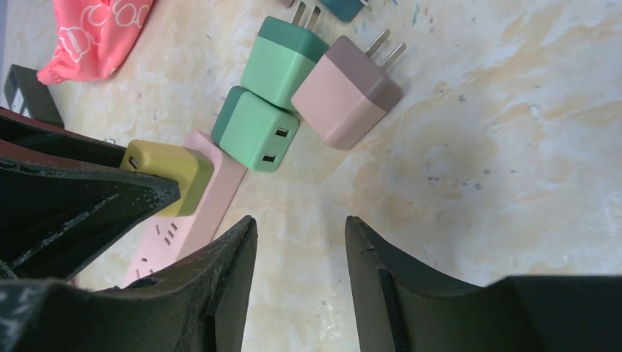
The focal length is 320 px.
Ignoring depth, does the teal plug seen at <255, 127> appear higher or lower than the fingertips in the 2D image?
The teal plug seen at <255, 127> is higher in the 2D image.
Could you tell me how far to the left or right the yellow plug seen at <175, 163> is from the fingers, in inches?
That's 2.9 in left.
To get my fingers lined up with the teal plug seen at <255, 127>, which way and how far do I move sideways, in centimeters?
About 2.9 cm left.
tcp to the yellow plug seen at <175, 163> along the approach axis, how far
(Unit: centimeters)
The yellow plug seen at <175, 163> is 4.3 cm ahead.
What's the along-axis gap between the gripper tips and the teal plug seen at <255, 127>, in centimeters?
Still 6.4 cm.
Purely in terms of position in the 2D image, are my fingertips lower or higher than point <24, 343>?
The fingertips are higher in the 2D image.
